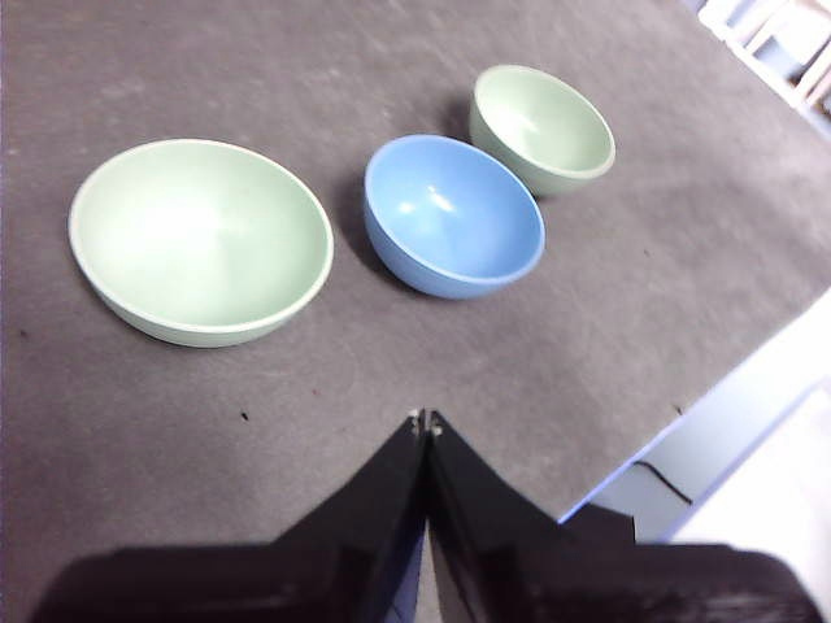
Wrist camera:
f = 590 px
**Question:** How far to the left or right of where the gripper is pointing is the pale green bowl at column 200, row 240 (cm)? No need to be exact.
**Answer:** Left: 15 cm.

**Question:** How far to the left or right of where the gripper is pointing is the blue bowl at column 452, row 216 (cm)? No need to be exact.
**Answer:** Right: 2 cm.

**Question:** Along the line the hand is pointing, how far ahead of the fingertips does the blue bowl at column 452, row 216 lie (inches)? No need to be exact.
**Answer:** ~14 in.

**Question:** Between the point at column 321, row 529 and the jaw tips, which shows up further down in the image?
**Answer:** The point at column 321, row 529.

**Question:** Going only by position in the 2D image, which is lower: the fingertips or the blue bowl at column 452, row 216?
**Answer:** The fingertips.

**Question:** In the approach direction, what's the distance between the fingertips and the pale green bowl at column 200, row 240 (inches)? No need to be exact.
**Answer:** ~10 in.

